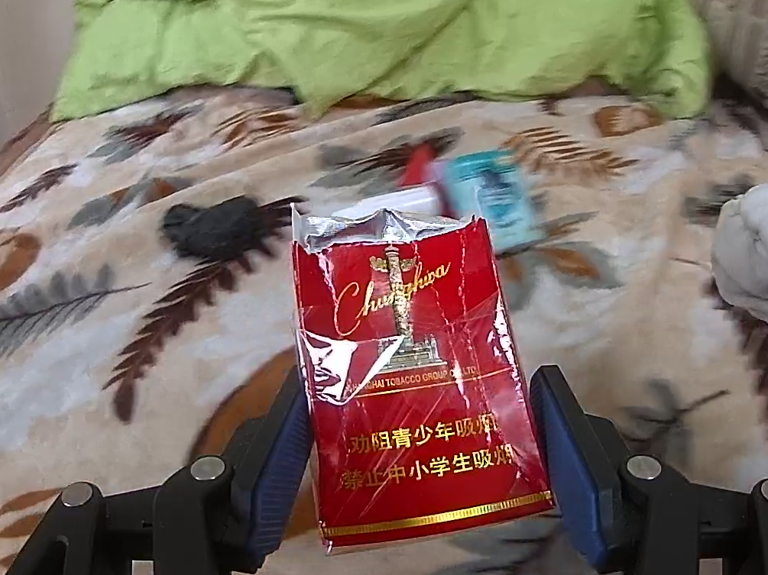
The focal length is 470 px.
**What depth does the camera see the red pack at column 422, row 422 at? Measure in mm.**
101mm

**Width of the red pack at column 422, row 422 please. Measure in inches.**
1.9in

